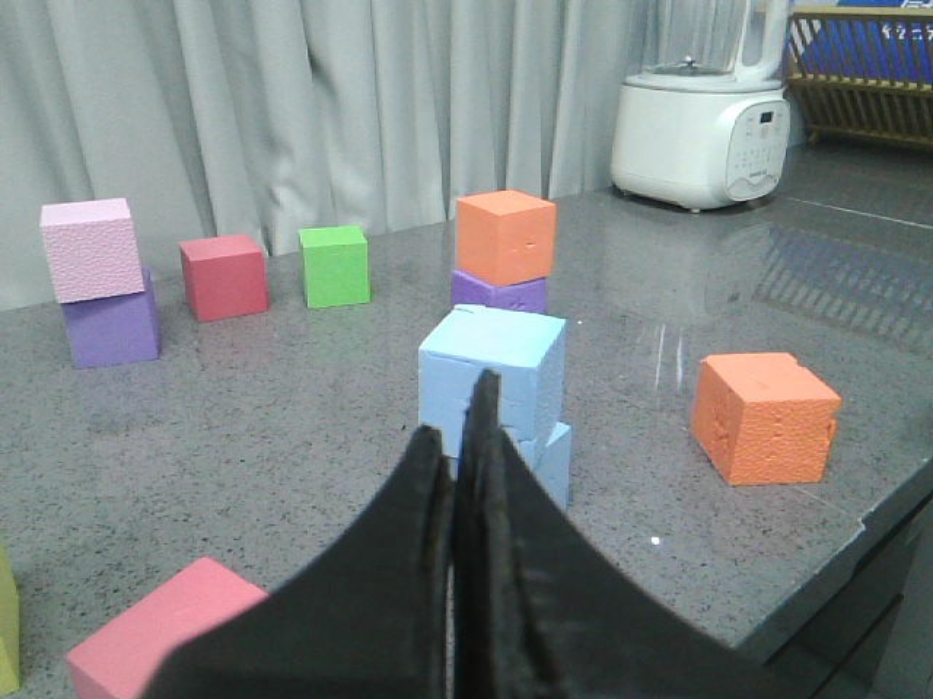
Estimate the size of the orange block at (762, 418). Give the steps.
Actual size ≈ 8.6 cm
Endpoints: (691, 418), (833, 418)
Size in pixels = 833 − 691 = 142 px
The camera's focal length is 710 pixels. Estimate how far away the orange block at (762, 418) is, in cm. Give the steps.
Distance from the camera = focal length × actual size / size in pixels = 710 × 8.6 / 142 = 43.0 cm
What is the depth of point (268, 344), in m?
0.61
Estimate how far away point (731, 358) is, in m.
0.47
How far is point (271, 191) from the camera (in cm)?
81.2
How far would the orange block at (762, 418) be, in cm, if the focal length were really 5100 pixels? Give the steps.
Distance from the camera = focal length × actual size / size in pixels = 5100 × 8.6 / 142 = 308.9 cm
